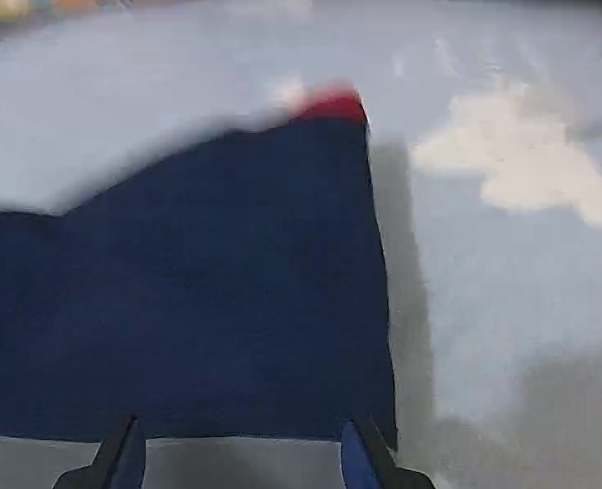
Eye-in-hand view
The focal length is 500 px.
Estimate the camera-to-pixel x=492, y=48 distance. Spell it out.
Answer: thirty-seven centimetres
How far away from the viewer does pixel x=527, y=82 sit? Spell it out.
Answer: thirty-three centimetres
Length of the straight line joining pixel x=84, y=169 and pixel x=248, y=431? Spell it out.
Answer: twenty-four centimetres
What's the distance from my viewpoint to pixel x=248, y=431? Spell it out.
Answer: fourteen centimetres
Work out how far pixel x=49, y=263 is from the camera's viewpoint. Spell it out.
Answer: nineteen centimetres
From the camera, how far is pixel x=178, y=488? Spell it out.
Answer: thirteen centimetres
